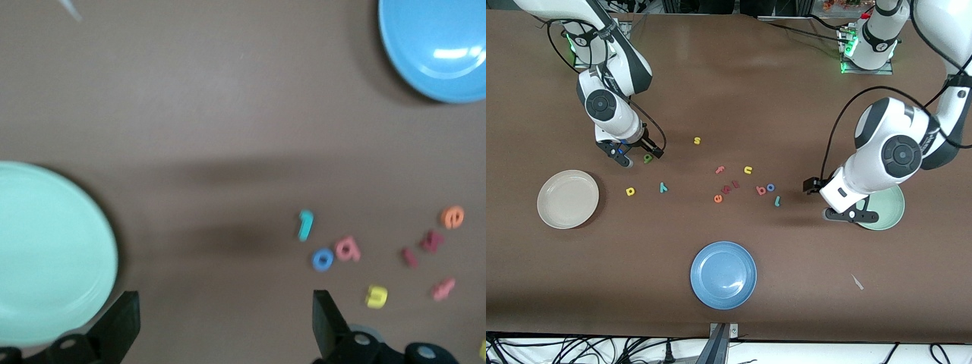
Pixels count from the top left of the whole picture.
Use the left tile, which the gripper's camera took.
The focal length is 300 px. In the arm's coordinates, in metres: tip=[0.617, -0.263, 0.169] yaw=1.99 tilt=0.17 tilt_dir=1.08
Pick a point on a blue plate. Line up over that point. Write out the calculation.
Blue plate: pixel (441, 45)
Going straight down, the gripper lands at: (220, 205)
Offset right in the image ≈ 0.251 m
Offset up in the image ≈ 0.171 m
Image right, in the arm's axes = (cos(yaw), sin(yaw)) = (cos(1.99), sin(1.99)) = (-0.407, 0.913)
Image up, in the arm's axes = (-sin(yaw), cos(yaw)) = (-0.913, -0.407)
Move = offset right × image right + offset up × image up = 0.251 × (-0.407, 0.913) + 0.171 × (-0.913, -0.407) = (-0.258, 0.160) m
Target = tip + move = (0.617, -0.263) + (-0.258, 0.160) = (0.359, -0.103) m
Distance to move = √((-0.258)² + 0.160²) = 0.304 m
Lined up before the move (within 0.02 m)? 0.304 ≥ 0.02, so no
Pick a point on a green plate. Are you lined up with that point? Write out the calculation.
Green plate: pixel (45, 250)
Going straight down, the gripper lands at: (220, 205)
Offset right in the image ≈ -0.192 m
Offset up in the image ≈ -0.038 m
Image right, in the arm's axes = (cos(yaw), sin(yaw)) = (cos(1.99), sin(1.99)) = (-0.407, 0.913)
Image up, in the arm's axes = (-sin(yaw), cos(yaw)) = (-0.913, -0.407)
Move = offset right × image right + offset up × image up = -0.192 × (-0.407, 0.913) + (-0.038) × (-0.913, -0.407) = (0.113, -0.160) m
Target = tip + move = (0.617, -0.263) + (0.113, -0.160) = (0.730, -0.423) m
Distance to move = √(0.113² + (-0.160)²) = 0.196 m
Lined up (within 0.02 m)? 0.196 ≥ 0.02, so no
